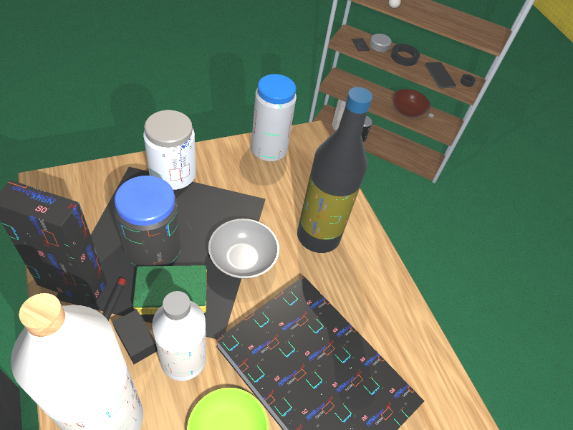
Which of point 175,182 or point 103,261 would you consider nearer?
point 103,261

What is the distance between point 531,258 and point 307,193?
1643 mm

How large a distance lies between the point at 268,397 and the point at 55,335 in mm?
331

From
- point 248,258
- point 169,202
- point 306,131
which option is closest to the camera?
point 169,202

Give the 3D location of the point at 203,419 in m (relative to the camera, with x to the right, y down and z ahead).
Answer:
(-0.107, 0.264, 0.639)

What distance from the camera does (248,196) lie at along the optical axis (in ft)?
2.874

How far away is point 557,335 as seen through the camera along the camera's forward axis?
1.845 meters

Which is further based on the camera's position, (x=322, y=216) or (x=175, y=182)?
(x=175, y=182)

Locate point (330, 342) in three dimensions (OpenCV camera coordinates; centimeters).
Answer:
(6.3, 18.1, 70.3)

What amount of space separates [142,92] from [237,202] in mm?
1722

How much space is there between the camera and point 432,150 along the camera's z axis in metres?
2.352

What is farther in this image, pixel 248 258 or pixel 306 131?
pixel 306 131

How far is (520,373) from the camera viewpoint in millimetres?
1734

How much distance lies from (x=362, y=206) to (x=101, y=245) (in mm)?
448

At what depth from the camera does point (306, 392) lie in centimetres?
65.7

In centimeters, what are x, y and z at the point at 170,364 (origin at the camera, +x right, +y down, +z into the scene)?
(-14.8, 18.9, 62.8)

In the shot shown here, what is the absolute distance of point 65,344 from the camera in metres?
0.406

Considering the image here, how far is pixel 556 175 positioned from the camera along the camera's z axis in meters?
2.367

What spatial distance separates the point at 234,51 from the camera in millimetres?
2656

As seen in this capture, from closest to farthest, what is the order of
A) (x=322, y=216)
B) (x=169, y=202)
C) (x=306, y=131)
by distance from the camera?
(x=169, y=202) < (x=322, y=216) < (x=306, y=131)

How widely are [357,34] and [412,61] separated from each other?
0.276 m

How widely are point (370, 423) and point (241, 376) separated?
18.3cm

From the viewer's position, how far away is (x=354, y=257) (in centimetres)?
82.6
